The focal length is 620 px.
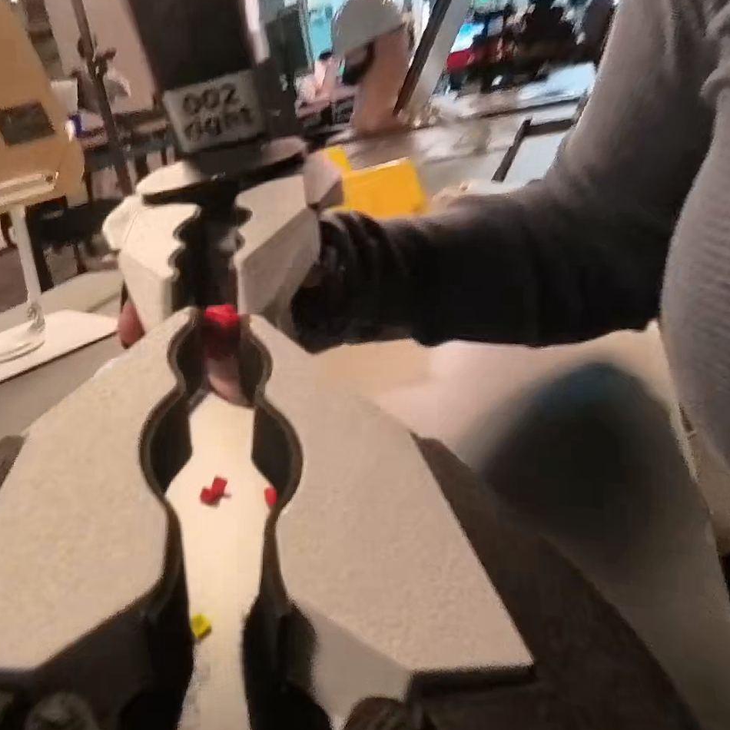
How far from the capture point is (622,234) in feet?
1.29

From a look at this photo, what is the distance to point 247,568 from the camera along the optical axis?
0.28 m

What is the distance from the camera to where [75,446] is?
0.281 ft

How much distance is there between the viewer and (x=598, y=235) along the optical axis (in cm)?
39.7

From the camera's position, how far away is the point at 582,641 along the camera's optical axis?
0.240 feet

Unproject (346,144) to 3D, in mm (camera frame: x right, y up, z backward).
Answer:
(-83, 662, -1917)

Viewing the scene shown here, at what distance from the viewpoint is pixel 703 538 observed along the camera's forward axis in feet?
0.95

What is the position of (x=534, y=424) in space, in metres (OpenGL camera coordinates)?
(0.089, -0.035, -0.383)

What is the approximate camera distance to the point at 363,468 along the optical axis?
0.09 metres

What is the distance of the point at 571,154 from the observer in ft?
1.32
